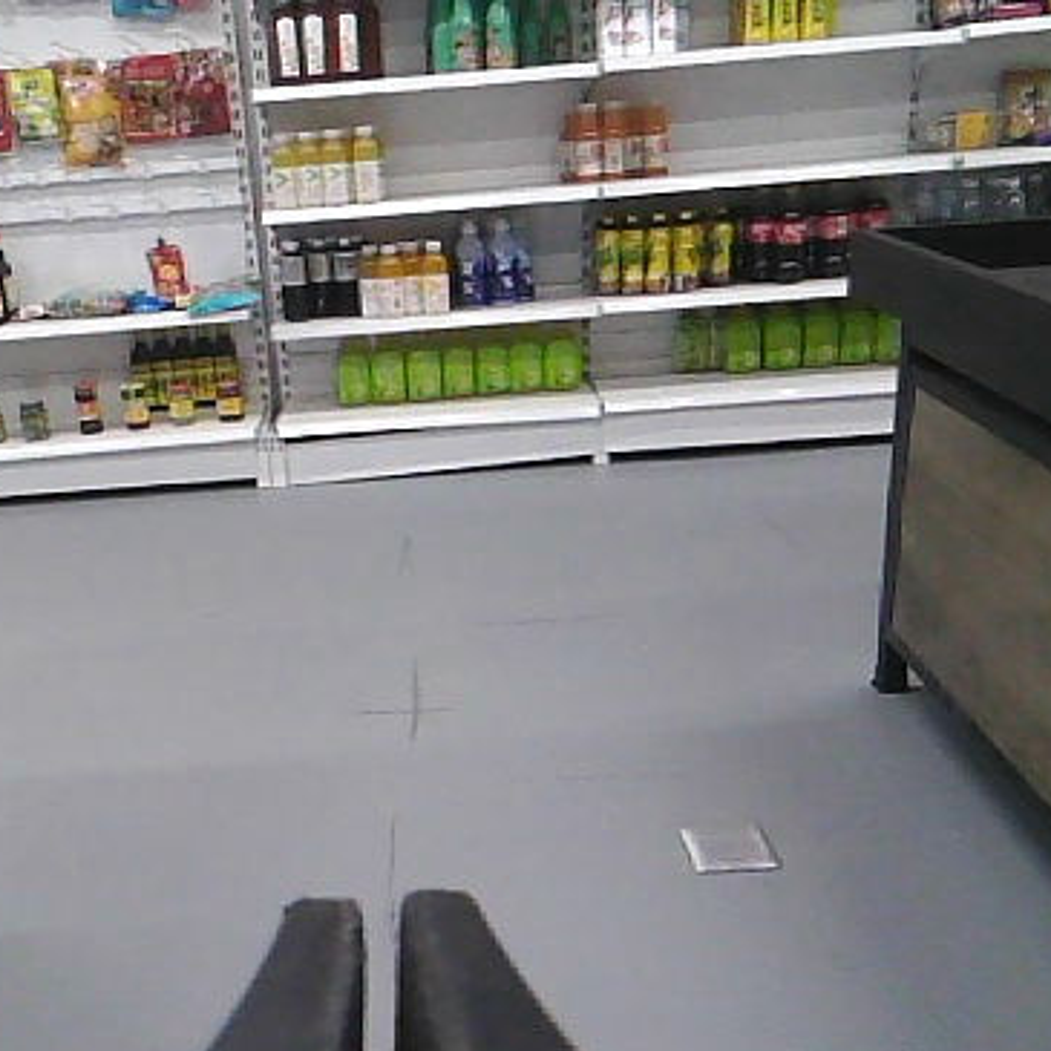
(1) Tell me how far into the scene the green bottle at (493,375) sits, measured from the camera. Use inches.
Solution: 158.3 inches.
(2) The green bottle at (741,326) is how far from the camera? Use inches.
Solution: 156.7 inches.
